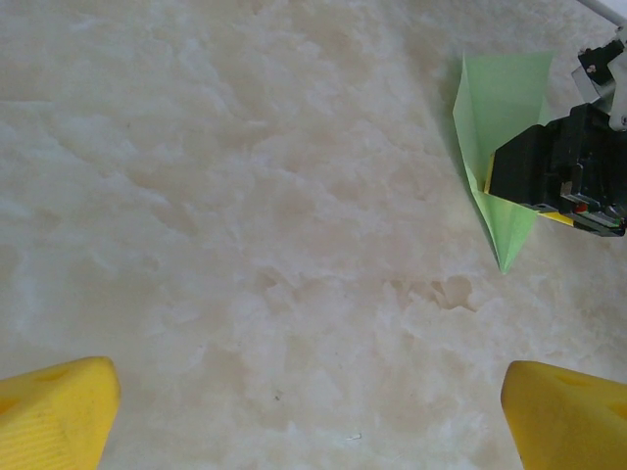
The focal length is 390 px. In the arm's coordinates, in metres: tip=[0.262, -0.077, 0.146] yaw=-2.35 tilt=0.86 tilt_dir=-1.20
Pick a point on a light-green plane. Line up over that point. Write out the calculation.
Light-green plane: pixel (494, 108)
Where the gripper would land: (205, 369)
Offset right in the image ~ 0.235 m
Offset up in the image ~ 0.224 m
Image right, in the arm's axes = (cos(yaw), sin(yaw)) = (cos(-2.35), sin(-2.35)) = (-0.703, -0.711)
Image up, in the arm's axes = (-sin(yaw), cos(yaw)) = (0.711, -0.703)
Move = offset right * image right + offset up * image up = 0.235 * (-0.703, -0.711) + 0.224 * (0.711, -0.703) = (-0.006, -0.325) m
New position = tip + move = (0.262, -0.077) + (-0.006, -0.325) = (0.256, -0.402) m
Length of the move = sqrt((-0.006)**2 + (-0.325)**2) = 0.325 m
Lined up to begin with (within 0.02 m)? 0.325 >= 0.02, so no
